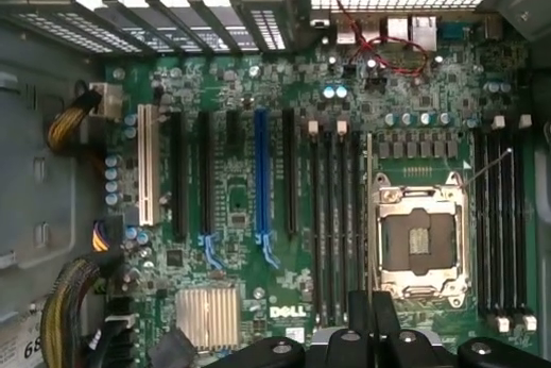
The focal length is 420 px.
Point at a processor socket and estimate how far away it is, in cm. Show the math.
Location: (418, 243)
Edges: (420, 187), (422, 297)
Apparent size = √((422 − 420)² + (297 − 187)²) = 110 px
Actual size ≈ 8.3 cm
Distance from the camera = focal length × actual size / apparent size = 420 × 8.3 / 110 = 31.7 cm
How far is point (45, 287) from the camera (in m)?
0.250
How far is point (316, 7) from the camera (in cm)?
27.6
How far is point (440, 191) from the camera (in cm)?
31.6
